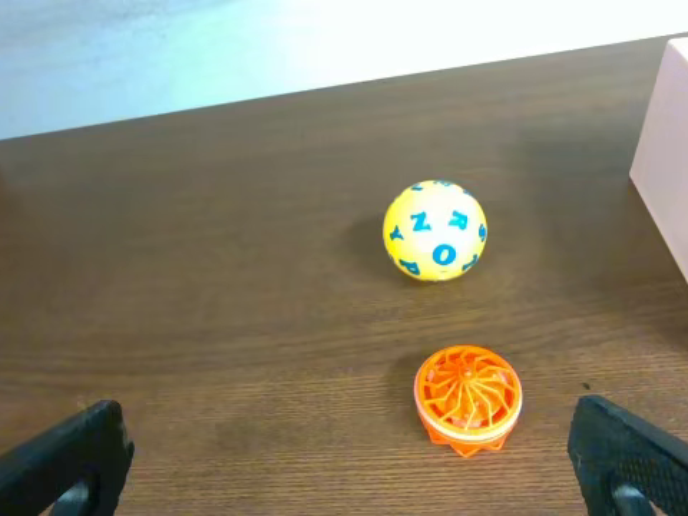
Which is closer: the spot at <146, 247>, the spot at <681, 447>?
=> The spot at <681, 447>.
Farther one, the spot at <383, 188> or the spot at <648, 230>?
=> The spot at <383, 188>.
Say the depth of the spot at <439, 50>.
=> 56.5 cm.
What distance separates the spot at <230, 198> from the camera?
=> 44.1 cm.
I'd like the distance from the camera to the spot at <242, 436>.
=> 25.8 cm.
